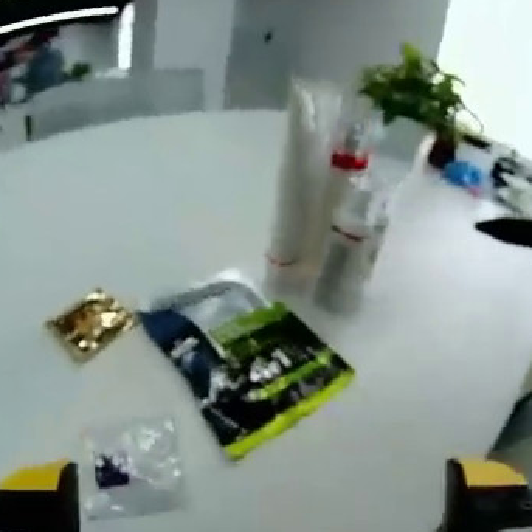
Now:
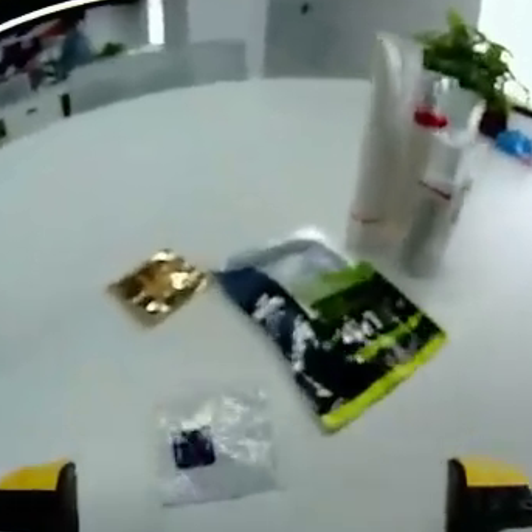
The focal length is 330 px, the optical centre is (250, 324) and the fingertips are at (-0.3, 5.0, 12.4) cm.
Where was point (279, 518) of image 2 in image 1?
out of view
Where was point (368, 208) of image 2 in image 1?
[282, 251]
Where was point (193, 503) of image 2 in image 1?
[112, 517]
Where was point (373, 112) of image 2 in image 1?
[287, 157]
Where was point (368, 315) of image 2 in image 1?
[277, 354]
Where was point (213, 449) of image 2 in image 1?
[127, 472]
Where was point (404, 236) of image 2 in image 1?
[318, 277]
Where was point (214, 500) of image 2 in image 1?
[131, 516]
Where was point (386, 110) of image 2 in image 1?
[301, 155]
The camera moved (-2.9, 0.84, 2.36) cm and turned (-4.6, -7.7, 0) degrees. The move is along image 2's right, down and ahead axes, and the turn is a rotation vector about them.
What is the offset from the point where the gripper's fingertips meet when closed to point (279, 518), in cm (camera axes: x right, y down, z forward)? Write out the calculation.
Same point in image 1: out of view, so can't triangulate
Depth by eye ≈ 14.5 cm
Right of the camera ≈ 1.5 cm
Down from the camera ≈ 9.8 cm
Offset = (right, down, depth) − fingertips = (1.5, 9.8, 14.5) − (-0.3, 5.0, 12.4) = (1.8, 4.8, 2.1) cm
Between the fingers? no
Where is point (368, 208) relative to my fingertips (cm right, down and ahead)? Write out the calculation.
Same point in image 1: (282, 251)
Lens distortion: too large to triangulate
Depth by eye ≈ 24.0 cm
Right of the camera ≈ 9.4 cm
Down from the camera ≈ -9.2 cm
Offset = (right, down, depth) − fingertips = (9.4, -9.2, 24.0) − (-0.3, 5.0, 12.4) = (9.7, -14.2, 11.6) cm
Between the fingers? no
